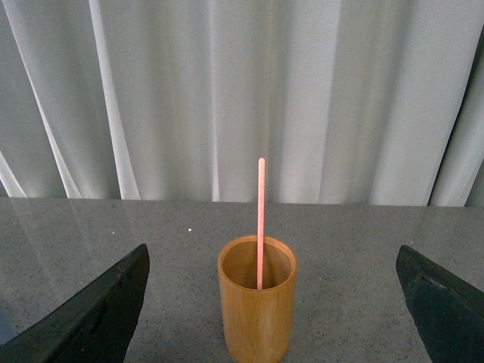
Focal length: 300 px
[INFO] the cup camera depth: 0.296 m
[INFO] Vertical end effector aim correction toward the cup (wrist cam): Down
